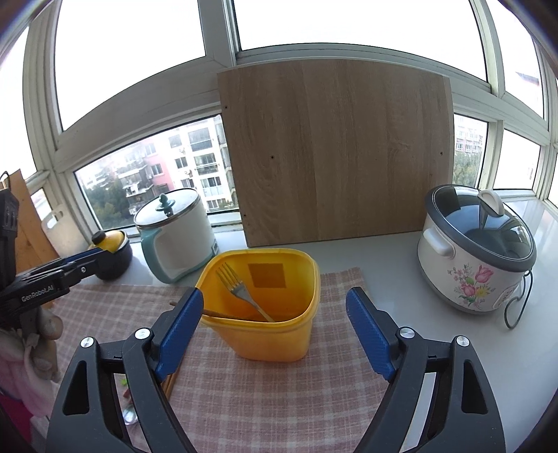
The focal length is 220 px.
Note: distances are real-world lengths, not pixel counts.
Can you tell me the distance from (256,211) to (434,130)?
1.542 feet

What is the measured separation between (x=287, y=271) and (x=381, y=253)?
0.859ft

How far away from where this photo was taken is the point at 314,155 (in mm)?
412

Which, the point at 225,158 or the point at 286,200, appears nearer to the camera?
the point at 286,200

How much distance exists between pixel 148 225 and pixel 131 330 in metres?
0.224

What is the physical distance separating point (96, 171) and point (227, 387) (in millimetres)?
761

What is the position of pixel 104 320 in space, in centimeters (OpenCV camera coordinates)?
(-40.1, 20.8, 35.4)

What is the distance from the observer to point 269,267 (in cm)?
29.5

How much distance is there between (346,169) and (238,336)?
0.373 m

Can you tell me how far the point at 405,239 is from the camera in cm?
45.5

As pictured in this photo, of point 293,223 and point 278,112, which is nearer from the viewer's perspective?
point 278,112

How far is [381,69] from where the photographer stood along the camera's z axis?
1.021ft

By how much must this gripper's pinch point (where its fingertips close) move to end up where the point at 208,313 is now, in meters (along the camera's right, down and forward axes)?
(-0.074, 0.052, 0.085)

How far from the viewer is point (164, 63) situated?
0.350 meters

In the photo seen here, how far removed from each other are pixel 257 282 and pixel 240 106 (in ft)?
1.096

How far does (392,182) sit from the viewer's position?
0.424m

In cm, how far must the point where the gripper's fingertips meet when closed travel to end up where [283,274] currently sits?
17.1

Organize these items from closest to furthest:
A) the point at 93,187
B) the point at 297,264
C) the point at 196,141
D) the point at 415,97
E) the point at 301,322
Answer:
the point at 301,322 < the point at 297,264 < the point at 415,97 < the point at 196,141 < the point at 93,187

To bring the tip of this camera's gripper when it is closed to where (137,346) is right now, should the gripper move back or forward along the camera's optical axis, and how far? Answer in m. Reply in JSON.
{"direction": "back", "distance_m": 0.065}

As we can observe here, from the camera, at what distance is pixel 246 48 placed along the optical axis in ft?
1.205

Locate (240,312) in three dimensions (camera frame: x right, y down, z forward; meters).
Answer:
(-0.053, 0.124, 0.312)

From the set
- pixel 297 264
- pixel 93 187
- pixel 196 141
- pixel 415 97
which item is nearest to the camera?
pixel 297 264

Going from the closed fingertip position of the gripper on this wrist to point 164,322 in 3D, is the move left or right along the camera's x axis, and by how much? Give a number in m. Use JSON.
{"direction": "left", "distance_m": 0.053}

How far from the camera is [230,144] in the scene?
41.1 centimetres

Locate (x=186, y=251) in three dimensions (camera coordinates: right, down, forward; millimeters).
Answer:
(-190, 42, 431)

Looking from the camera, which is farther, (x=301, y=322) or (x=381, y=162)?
(x=381, y=162)

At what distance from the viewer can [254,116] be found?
15.06 inches
